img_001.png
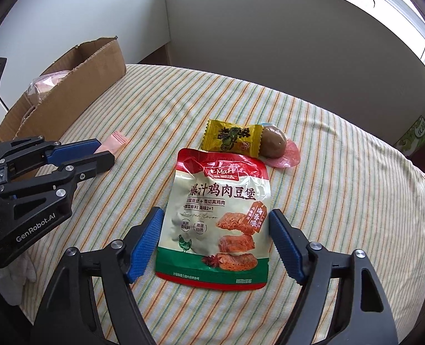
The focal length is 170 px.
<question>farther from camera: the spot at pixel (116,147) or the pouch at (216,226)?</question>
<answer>The spot at pixel (116,147)</answer>
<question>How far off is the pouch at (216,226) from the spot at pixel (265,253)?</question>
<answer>3.9 centimeters</answer>
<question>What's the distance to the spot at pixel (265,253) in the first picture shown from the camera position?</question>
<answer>10.2 centimeters</answer>
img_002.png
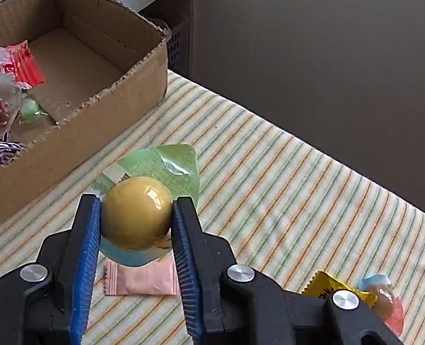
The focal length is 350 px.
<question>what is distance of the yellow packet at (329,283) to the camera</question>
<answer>20.5 centimeters</answer>
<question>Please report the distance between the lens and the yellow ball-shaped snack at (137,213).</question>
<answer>11.5 centimeters</answer>
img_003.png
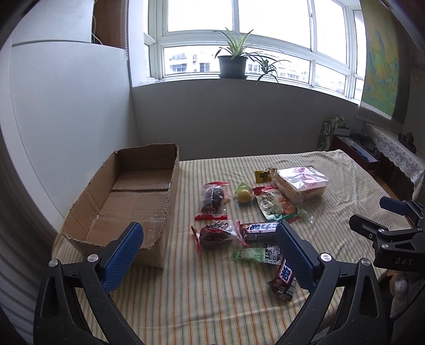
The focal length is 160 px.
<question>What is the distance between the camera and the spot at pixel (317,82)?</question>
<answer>136.3 centimeters</answer>
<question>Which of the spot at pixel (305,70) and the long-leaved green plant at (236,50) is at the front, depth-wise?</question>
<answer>The long-leaved green plant at (236,50)</answer>
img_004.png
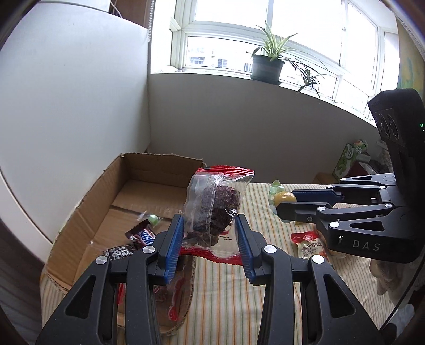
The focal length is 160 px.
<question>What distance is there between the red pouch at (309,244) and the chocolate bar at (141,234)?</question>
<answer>25.7 centimeters</answer>
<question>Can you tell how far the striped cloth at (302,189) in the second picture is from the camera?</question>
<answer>25.5 centimeters</answer>
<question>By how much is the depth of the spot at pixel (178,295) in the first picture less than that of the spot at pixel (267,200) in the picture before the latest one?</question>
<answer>19.7 centimeters</answer>
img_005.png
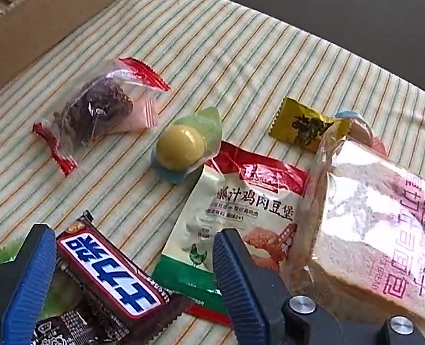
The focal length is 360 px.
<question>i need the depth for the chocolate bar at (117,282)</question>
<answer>16.1 centimeters</answer>
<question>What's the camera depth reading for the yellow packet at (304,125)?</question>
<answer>22.2 centimeters</answer>
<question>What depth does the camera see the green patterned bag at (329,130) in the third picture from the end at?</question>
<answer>79.1 centimeters</answer>
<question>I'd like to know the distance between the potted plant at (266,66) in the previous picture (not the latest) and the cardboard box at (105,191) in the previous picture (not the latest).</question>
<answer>70.1 centimeters</answer>
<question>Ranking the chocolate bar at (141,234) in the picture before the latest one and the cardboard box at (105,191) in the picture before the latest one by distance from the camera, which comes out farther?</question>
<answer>The cardboard box</answer>
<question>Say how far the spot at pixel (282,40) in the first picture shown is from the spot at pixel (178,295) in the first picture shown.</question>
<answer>63.9 centimeters</answer>
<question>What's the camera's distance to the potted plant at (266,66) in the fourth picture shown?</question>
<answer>53.4 centimeters</answer>
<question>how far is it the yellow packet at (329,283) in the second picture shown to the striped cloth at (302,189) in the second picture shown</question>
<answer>7.6 centimeters</answer>
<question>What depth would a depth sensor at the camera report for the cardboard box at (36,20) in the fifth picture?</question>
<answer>21.4 centimeters</answer>
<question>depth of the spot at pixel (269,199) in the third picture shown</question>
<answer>28.8 centimeters</answer>
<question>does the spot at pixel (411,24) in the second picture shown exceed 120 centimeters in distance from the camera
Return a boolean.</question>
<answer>False</answer>
